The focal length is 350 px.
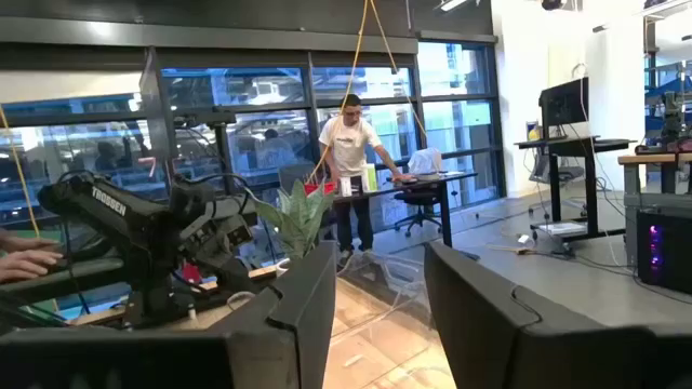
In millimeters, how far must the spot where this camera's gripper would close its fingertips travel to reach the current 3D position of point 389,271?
591

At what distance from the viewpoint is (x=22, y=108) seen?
3.111 meters

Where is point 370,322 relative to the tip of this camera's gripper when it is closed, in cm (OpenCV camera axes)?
(1.8, 19.1, 46.6)

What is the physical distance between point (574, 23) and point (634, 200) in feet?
11.561

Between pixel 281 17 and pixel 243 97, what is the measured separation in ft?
3.270

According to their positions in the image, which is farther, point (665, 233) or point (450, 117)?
point (450, 117)

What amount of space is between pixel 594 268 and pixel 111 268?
3.108m

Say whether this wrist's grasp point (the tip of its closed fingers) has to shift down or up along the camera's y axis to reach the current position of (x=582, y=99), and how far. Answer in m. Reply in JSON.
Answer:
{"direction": "up", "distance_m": 0.831}

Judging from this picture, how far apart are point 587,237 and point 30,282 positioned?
363.1 centimetres

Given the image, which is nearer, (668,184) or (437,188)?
(668,184)

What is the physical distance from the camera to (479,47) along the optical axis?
208.45 inches

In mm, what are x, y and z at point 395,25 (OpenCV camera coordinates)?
(560, -2242, 4598)

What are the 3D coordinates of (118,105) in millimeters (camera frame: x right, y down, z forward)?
(-2301, -881, 3399)

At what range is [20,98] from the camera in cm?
309.4

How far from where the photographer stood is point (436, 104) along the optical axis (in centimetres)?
503.3

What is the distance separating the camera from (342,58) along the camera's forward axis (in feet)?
14.362

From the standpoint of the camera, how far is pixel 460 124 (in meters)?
5.224

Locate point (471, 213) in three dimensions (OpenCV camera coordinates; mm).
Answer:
(1729, 265, 5072)

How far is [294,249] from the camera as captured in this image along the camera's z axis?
2.265ft

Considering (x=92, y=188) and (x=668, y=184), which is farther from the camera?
(x=668, y=184)

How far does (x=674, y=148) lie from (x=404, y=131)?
290.3cm

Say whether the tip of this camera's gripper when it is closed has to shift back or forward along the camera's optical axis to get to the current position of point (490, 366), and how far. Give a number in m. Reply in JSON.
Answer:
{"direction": "back", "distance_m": 0.042}

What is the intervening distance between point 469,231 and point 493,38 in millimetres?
3105

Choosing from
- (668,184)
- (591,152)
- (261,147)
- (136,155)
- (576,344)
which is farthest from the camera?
(261,147)

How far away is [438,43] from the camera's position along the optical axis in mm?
5015

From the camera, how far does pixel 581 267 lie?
2755 millimetres

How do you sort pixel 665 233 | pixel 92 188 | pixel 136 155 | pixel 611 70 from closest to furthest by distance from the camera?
pixel 92 188, pixel 665 233, pixel 136 155, pixel 611 70
